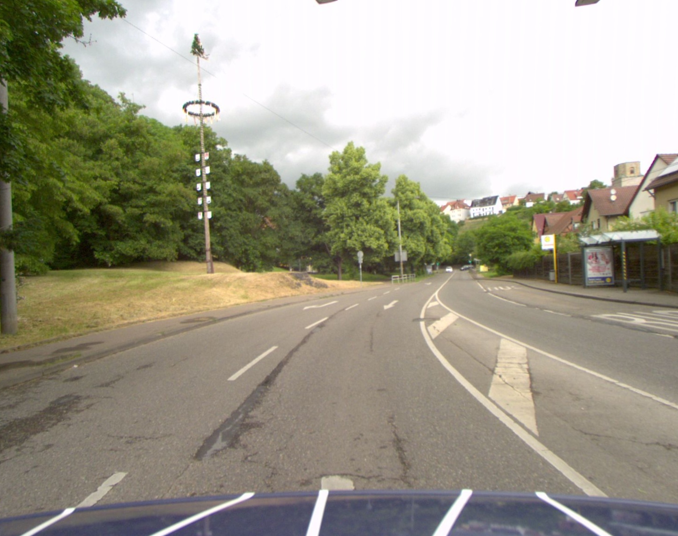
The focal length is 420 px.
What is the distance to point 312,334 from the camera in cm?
1154

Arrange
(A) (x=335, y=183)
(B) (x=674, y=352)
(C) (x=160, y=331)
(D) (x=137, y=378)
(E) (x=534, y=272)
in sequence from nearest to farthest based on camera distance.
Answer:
(D) (x=137, y=378) → (B) (x=674, y=352) → (C) (x=160, y=331) → (E) (x=534, y=272) → (A) (x=335, y=183)

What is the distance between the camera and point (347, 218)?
44.7 metres

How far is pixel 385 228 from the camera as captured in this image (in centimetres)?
4555

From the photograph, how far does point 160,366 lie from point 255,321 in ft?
22.5

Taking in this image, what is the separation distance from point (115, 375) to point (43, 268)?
74.5 feet

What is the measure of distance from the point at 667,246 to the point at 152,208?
35848 mm

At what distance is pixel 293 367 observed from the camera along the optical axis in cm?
763

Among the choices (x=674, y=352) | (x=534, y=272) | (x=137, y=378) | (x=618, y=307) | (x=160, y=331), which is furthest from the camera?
(x=534, y=272)

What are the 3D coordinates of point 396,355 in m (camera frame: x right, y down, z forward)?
(1.13, 1.74, 8.40)

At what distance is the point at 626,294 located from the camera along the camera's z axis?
18834mm

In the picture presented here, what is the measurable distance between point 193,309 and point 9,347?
7.83 metres

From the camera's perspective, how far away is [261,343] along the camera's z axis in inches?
406

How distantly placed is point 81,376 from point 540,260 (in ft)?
119

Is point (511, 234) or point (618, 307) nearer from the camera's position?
point (618, 307)

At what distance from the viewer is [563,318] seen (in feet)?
45.1

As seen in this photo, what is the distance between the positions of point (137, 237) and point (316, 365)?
35.0 meters

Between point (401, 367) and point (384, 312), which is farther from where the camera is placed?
point (384, 312)

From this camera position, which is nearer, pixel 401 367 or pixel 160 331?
pixel 401 367

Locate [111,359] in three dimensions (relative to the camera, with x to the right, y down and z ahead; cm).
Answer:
(-467, 188, 846)

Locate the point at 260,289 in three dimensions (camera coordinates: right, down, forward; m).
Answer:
(-4.81, 1.32, 25.48)

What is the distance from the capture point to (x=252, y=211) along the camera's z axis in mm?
62896

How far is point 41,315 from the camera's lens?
13.3 m
